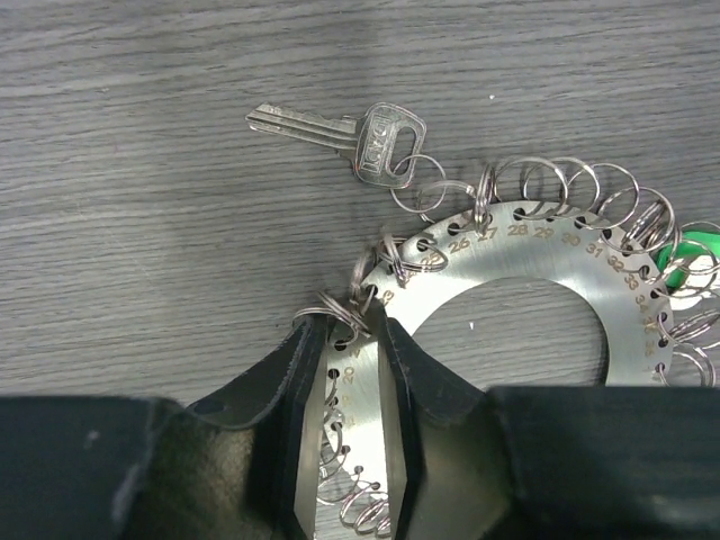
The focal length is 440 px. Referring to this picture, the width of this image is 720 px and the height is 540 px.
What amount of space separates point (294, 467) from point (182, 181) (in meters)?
0.09

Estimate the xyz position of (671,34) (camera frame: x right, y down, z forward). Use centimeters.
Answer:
(9.6, -7.4, 13.6)

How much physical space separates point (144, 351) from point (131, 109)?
0.08 m

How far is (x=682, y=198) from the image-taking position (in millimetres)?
156

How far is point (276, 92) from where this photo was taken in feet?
0.41

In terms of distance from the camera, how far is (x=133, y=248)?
5.35 inches

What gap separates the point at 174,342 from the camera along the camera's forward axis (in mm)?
148

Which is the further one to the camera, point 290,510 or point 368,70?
point 368,70

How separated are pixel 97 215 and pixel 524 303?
0.14 m

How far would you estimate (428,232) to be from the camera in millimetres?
145

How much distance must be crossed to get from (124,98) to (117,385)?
94 mm

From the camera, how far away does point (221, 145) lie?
5.09 inches

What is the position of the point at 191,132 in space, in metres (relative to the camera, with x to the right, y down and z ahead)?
(-0.049, -0.041, 0.127)

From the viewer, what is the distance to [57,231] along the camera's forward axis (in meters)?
0.13

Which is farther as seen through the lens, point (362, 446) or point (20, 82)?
point (362, 446)

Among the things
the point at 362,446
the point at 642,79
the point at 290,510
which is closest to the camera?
the point at 290,510

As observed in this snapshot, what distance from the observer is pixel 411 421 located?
77 millimetres
